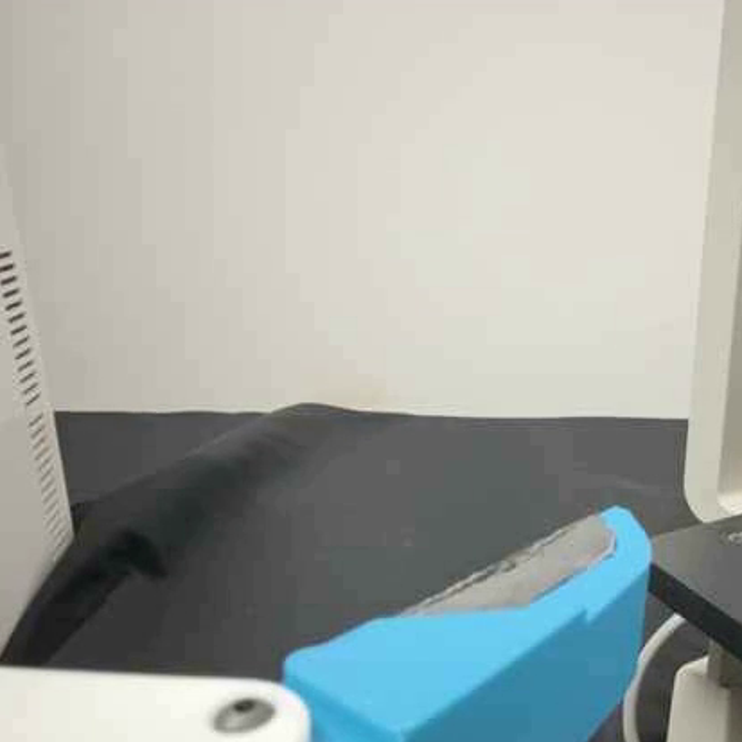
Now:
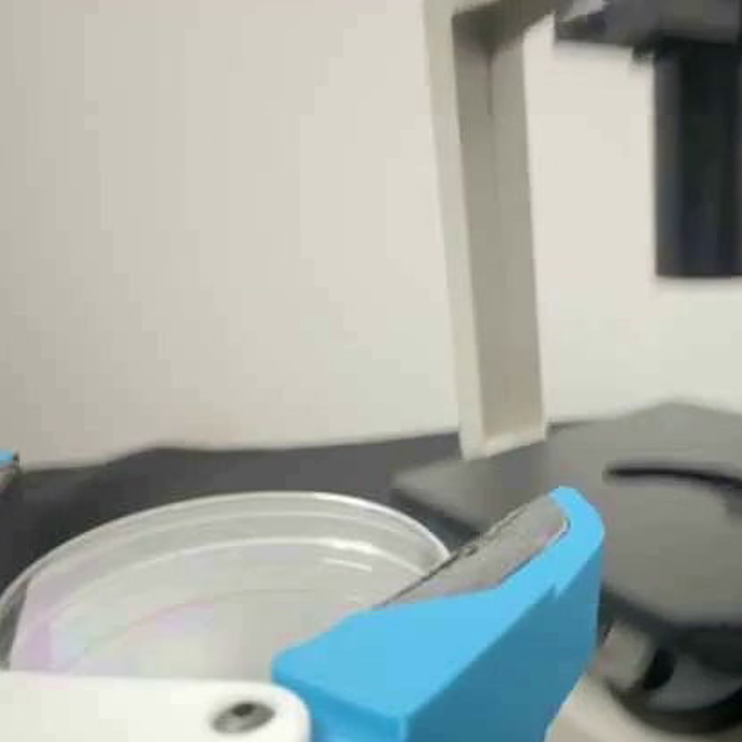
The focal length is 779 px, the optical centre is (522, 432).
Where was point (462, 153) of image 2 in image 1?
out of view
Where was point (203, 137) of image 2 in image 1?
[388, 88]
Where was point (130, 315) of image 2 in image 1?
[295, 266]
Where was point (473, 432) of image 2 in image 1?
[705, 473]
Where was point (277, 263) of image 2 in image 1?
[446, 227]
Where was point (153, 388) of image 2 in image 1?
[309, 343]
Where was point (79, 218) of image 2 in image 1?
[258, 163]
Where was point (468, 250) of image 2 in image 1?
[738, 261]
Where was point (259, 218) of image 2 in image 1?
[434, 178]
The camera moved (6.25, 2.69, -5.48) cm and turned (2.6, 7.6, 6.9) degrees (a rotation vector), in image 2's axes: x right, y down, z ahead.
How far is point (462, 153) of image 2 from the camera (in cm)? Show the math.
Match in image 1: out of view, so can't triangulate
Depth ≈ 36.7 cm
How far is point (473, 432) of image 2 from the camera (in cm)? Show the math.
Match in image 1: (705, 473)
Lens distortion: small
Without the rotation = (705, 473) rotated by (-2.6, -7.6, -6.9) degrees = (605, 491)
Shift in x = 605 − 473 = 132 px
Pixels from centre = 605 − 522 = 83 px
Depth = (focal length × move right − pixels from centre × move ahead) ÷ shift = (779 × 6.25 − 83 × (-5.48)) ÷ 132 = (4868.75 − (-454.84)) ÷ 132 = 5323.59 ÷ 132 = 40.3 cm
